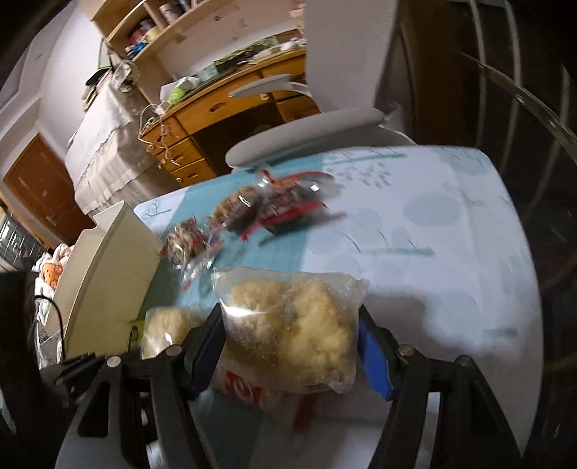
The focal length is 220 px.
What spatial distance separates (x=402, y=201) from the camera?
17.0cm

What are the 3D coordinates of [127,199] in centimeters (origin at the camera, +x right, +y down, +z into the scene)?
(-120.6, -36.3, 129.4)

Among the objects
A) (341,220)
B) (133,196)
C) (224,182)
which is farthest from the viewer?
(133,196)

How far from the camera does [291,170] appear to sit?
0.247 metres

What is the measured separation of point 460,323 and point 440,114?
1.904ft

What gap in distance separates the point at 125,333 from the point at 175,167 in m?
1.195

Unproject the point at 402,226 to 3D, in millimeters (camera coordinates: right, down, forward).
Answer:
(89, -17, 158)

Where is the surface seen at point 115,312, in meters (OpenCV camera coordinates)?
(-0.196, 0.072, 0.183)

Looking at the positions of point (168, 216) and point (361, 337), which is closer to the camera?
point (361, 337)

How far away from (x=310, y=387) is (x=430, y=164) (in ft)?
0.717

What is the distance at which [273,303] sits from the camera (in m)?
0.099

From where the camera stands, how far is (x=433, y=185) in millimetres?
165

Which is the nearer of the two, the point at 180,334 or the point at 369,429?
the point at 369,429

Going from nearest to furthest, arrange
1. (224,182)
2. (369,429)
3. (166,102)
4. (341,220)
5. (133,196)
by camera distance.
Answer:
(369,429) → (341,220) → (224,182) → (166,102) → (133,196)

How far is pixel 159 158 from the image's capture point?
3.496ft

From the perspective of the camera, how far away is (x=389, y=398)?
0.186 feet

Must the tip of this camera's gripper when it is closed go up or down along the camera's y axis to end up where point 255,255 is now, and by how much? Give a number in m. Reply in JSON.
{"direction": "up", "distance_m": 0.030}

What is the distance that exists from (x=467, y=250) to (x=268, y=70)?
2.782 ft

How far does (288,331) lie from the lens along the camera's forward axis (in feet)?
0.316

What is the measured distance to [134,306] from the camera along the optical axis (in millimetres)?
209

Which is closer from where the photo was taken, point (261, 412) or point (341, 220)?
point (261, 412)

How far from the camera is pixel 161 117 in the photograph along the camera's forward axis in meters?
0.834

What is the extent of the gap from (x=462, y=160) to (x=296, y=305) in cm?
22.3

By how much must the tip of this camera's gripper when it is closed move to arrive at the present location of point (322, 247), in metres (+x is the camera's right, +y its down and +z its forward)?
(0.025, -0.037, 0.047)

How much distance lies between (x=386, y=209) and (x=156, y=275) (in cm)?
26.8

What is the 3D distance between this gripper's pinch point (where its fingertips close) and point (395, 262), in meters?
0.081

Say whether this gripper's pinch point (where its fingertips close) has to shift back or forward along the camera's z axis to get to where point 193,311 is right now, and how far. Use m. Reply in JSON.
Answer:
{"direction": "forward", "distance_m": 0.040}
